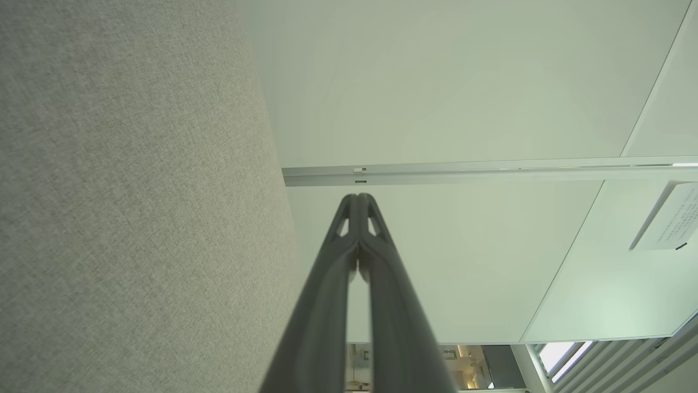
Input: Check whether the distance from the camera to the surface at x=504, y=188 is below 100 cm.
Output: Yes
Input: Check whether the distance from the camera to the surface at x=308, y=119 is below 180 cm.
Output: Yes
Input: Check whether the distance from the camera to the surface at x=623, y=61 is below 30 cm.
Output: No
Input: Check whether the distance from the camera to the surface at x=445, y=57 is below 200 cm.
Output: Yes
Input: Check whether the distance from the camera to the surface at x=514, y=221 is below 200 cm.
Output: Yes
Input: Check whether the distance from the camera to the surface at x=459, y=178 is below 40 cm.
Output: No
